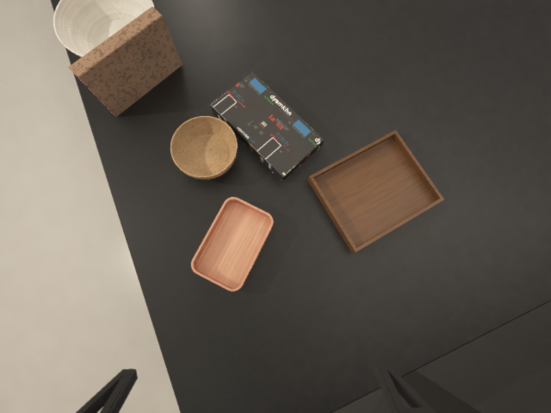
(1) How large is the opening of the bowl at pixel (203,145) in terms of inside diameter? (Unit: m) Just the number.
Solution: 0.081
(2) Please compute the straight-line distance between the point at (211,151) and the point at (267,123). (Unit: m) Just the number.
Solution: 0.084
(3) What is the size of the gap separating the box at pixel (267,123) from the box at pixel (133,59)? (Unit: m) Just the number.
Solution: 0.088
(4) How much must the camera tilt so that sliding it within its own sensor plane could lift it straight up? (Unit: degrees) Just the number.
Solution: 77
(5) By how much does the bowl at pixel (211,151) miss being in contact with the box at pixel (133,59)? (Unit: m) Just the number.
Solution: 0.090
